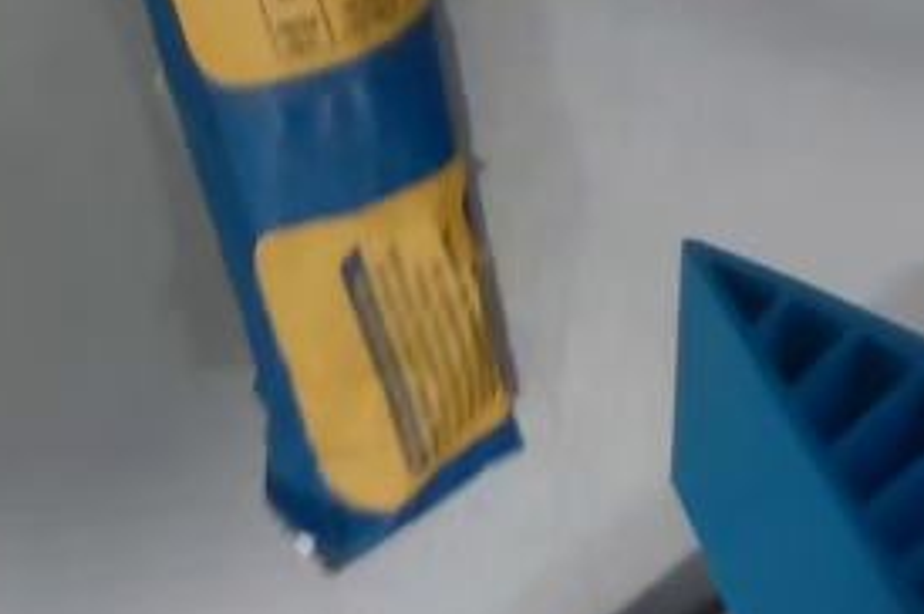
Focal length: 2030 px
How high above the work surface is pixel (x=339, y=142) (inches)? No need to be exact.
1
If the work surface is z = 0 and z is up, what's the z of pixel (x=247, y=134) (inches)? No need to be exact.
1
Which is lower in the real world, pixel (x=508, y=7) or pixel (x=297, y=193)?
pixel (x=508, y=7)
